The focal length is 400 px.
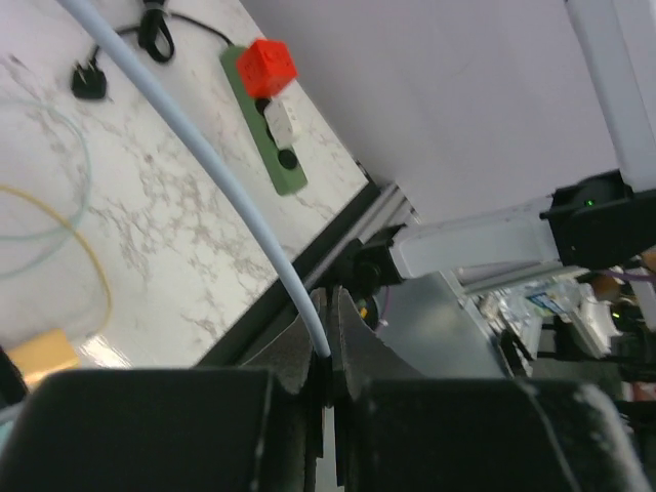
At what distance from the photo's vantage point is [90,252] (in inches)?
16.78

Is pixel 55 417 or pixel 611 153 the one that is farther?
pixel 611 153

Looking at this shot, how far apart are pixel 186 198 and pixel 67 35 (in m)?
0.236

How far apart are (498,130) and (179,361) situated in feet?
2.043

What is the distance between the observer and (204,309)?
0.492m

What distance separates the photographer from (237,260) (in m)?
0.543

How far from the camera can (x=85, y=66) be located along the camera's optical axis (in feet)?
1.519

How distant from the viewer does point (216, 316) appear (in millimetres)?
500

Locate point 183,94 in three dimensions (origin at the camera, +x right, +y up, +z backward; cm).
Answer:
(-21.2, 21.7, -56.5)

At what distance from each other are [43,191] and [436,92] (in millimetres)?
607

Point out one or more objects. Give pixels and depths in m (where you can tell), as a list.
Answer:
- green power strip [269, 133]: 0.613 m
- pale cable [205, 154]

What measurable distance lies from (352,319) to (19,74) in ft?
1.699

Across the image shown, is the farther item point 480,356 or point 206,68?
point 480,356

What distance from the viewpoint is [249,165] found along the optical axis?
1.992 ft

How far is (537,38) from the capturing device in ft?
1.959

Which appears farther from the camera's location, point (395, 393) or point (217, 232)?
point (217, 232)

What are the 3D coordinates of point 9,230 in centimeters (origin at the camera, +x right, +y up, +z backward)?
(-31.4, 1.7, -38.5)

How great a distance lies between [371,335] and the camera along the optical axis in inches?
3.86
